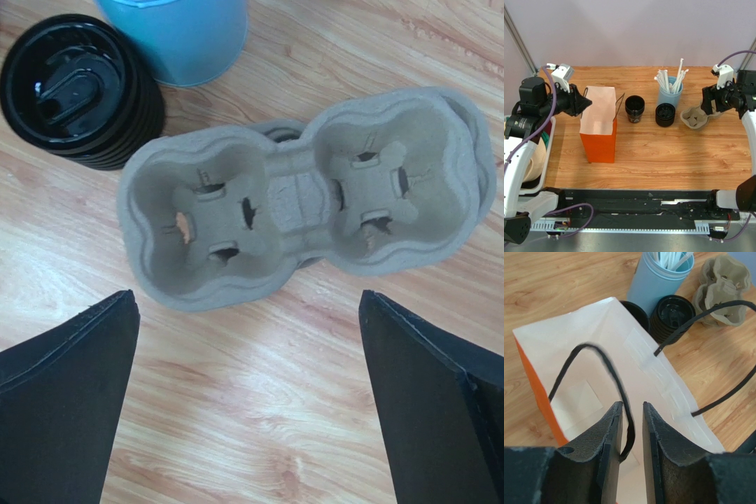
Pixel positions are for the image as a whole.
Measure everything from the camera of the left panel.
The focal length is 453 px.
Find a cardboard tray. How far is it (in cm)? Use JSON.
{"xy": [301, 194], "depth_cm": 26.6}
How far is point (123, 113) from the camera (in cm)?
27.7
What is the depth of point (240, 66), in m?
0.372
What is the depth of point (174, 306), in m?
0.270
